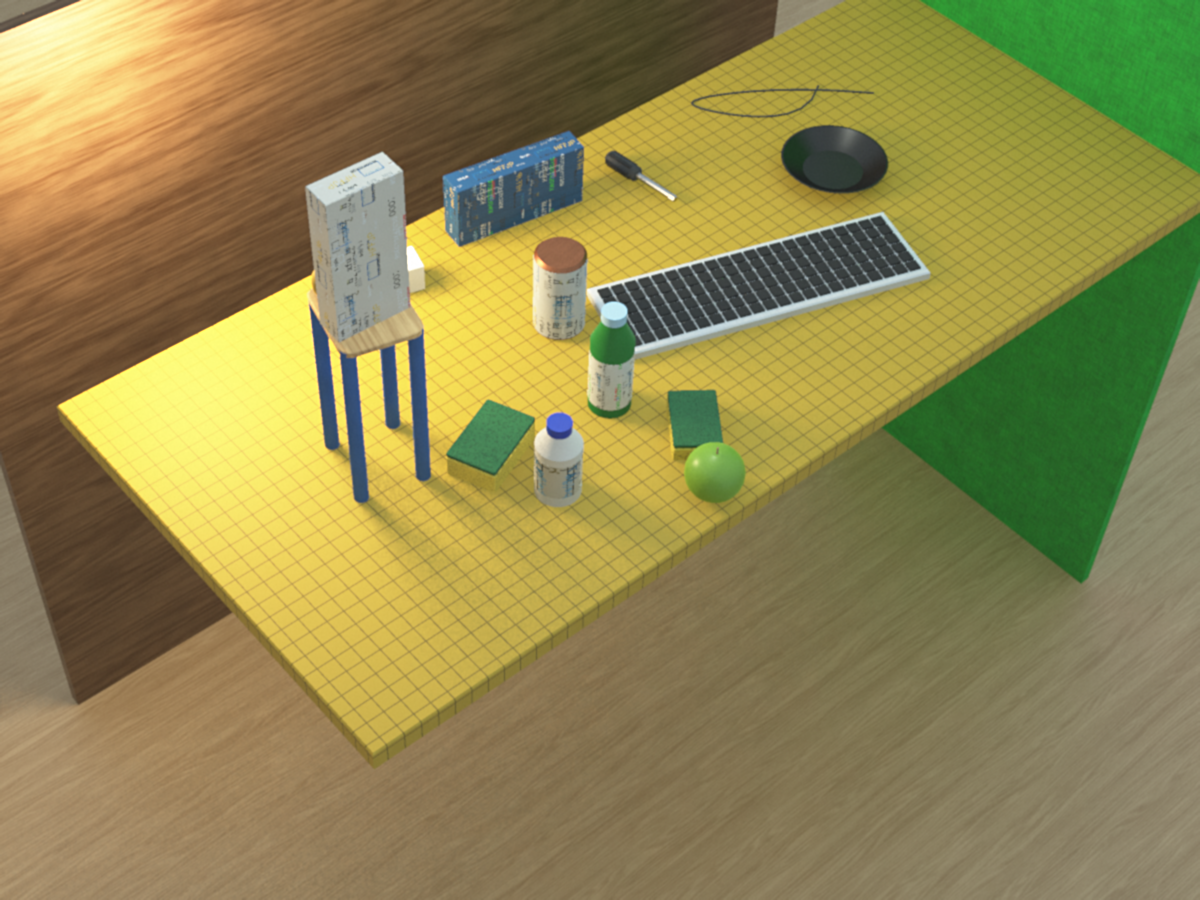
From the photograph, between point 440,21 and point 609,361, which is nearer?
point 609,361

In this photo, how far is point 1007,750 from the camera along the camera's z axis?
9.874 ft

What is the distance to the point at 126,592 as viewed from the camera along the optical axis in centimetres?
291.7

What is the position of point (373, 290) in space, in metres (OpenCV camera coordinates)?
(-0.240, -0.169, 1.961)

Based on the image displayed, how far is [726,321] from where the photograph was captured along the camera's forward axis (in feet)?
7.723

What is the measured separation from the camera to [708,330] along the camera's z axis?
92.20 inches

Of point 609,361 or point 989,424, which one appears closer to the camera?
point 609,361

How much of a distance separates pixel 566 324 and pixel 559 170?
0.255 meters

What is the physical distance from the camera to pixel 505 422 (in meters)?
2.193

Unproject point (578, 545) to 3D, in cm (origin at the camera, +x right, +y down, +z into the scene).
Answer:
(-2.5, 10.9, 211.9)

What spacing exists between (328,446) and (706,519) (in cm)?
45.6

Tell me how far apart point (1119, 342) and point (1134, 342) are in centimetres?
3.0

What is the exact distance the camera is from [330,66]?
253.8cm

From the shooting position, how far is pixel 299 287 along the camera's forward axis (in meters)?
2.389

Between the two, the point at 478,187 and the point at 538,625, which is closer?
the point at 538,625

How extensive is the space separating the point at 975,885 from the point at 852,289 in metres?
1.012

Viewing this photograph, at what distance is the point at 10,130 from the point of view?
224.2 centimetres
